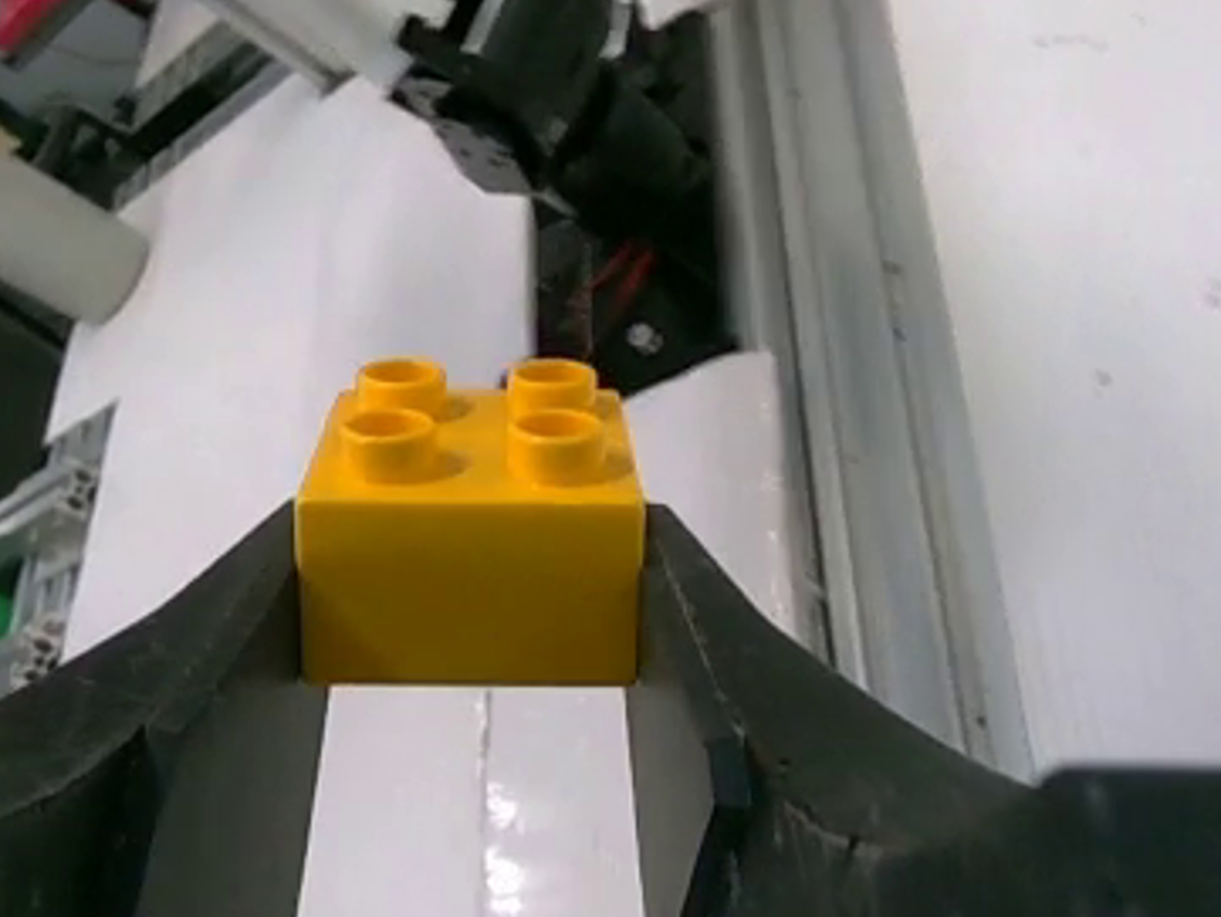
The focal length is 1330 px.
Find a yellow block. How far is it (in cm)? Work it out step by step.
Pixel: (468, 519)
Opposite edges: (295, 521), (644, 521)
Size in pixels = 644 - 295 = 349 px
Actual size ~ 3.3 cm
Distance from the camera = focal length * actual size / size in pixels = 1330 * 3.3 / 349 = 12.6 cm
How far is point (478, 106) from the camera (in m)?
0.494
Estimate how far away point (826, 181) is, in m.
0.552
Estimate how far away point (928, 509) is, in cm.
43.6
